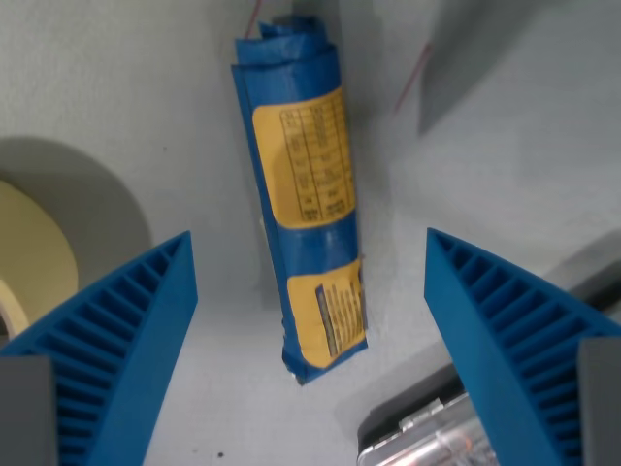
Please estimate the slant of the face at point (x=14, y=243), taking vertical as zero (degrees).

1 degree.

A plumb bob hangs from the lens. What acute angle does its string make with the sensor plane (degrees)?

64 degrees.

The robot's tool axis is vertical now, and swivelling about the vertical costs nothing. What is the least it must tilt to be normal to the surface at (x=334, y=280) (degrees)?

11 degrees.

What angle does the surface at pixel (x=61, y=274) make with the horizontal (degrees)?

89 degrees.

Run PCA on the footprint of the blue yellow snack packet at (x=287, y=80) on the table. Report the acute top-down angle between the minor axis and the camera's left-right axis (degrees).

7 degrees.

